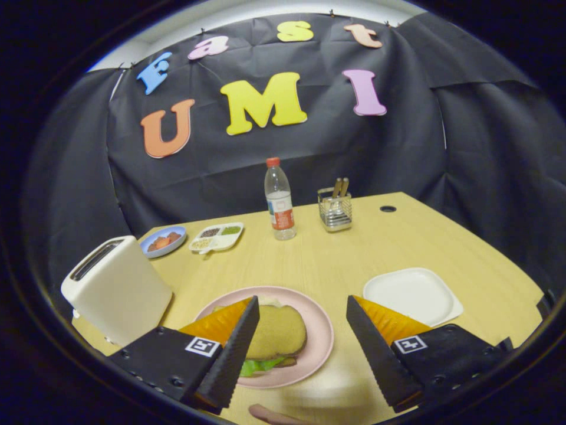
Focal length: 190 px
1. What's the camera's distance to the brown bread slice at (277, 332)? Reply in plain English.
As far as I can tell, the brown bread slice at (277, 332) is 18.7 cm from the camera.
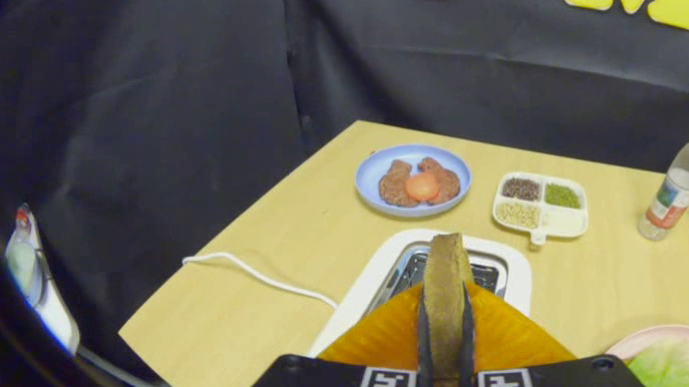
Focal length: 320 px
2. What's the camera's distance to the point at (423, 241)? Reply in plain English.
As far as I can tell, the point at (423, 241) is 25.2 cm from the camera.
